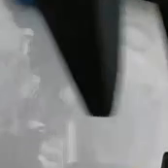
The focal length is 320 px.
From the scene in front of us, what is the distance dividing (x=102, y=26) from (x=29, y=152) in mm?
122

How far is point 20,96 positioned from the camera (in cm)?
22.4

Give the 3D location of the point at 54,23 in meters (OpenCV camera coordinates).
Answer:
(-0.009, -0.018, 0.098)

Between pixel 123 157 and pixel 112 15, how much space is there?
0.455 feet

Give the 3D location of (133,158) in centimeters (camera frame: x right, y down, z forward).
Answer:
(3.3, 5.1, 21.6)

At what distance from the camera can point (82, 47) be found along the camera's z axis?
9.3 cm

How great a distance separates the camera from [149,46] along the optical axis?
32.8 centimetres

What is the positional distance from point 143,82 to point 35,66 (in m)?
0.094

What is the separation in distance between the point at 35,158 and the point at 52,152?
0.013 metres

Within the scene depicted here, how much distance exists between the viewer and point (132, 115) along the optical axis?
248 mm

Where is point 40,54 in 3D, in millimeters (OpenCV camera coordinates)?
(-37, -24, 266)

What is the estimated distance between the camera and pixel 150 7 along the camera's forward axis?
39.3 cm

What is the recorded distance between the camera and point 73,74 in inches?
3.85

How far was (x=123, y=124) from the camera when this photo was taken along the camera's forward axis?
23.6 cm

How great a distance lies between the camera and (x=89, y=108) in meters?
0.099

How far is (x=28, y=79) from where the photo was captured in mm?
240
